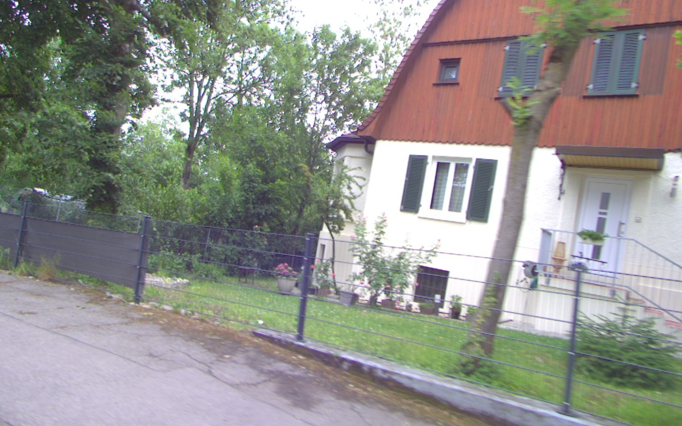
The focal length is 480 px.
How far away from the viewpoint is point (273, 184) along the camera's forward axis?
16699 mm

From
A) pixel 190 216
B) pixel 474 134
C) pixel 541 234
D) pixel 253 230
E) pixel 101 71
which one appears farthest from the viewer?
pixel 253 230

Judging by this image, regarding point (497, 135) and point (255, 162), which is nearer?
point (497, 135)

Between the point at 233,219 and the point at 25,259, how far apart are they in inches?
382

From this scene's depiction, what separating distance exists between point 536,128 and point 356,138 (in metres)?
10.1

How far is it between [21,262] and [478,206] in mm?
9617

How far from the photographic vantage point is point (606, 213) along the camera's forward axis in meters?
10.8

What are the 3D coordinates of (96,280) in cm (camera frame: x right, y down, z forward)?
(-379, 101, 714)

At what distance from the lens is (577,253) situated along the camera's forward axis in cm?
1096

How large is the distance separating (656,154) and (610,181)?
1.56 metres

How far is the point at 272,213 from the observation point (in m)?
17.3

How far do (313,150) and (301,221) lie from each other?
2708mm

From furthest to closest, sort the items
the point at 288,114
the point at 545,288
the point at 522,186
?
the point at 288,114 → the point at 545,288 → the point at 522,186

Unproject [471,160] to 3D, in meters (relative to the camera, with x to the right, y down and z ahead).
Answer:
(3.24, -1.28, 12.38)

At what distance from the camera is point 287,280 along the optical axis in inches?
461

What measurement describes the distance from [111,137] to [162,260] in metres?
5.29

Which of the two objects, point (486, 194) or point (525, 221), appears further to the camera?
point (486, 194)

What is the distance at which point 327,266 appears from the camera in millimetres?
13042

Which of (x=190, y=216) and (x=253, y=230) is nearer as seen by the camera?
(x=190, y=216)

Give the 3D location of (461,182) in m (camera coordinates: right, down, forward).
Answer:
(3.10, -0.77, 12.76)

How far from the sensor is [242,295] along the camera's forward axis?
934 centimetres

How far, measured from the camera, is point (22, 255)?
6.85 metres

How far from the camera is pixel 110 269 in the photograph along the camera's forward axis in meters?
6.45
